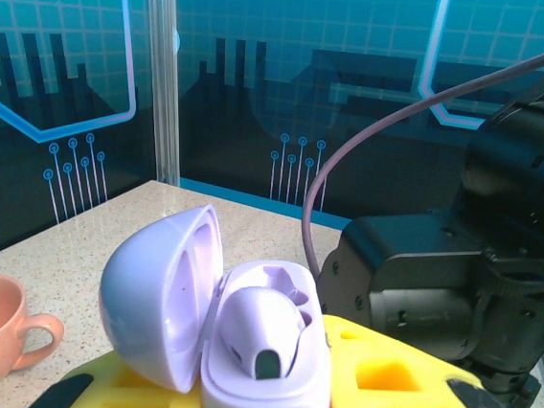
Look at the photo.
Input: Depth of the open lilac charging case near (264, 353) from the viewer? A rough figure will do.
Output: I'd say 6 centimeters.
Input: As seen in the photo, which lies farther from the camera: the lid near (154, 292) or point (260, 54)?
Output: Point (260, 54) is farther.
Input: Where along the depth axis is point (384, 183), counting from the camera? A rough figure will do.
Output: Looks like 68 centimeters.
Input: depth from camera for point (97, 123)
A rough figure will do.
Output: That's 66 centimeters.
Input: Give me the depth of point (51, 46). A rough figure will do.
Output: 55 centimeters, roughly.
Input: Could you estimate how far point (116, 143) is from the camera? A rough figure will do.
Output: The camera is 71 centimeters from point (116, 143).
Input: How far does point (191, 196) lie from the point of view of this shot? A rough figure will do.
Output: About 76 centimeters.
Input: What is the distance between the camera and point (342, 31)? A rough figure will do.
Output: Estimated at 62 centimeters.
